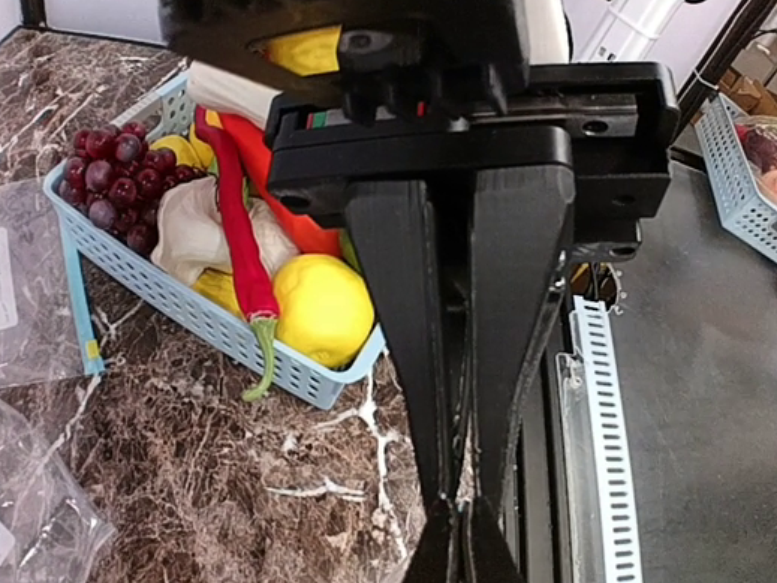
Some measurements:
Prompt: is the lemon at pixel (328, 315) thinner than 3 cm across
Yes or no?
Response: no

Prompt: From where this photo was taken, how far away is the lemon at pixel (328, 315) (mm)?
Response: 313

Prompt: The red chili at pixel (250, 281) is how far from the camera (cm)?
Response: 30.7

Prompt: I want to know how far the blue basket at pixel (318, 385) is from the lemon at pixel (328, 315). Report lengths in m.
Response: 0.055

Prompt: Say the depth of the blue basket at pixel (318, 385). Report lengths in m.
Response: 0.330

